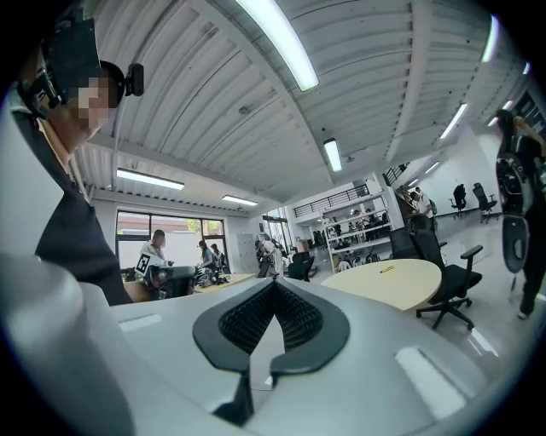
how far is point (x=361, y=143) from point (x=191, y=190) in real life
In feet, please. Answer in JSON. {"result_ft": 14.1}
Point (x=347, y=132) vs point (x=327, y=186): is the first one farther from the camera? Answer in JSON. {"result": false}
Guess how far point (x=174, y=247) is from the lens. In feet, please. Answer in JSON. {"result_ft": 10.7}
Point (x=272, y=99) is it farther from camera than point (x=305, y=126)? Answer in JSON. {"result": false}
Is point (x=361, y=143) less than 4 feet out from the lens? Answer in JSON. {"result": false}
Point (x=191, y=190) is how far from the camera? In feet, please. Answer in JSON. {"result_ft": 9.7}
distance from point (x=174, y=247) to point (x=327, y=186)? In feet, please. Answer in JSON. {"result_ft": 17.4}
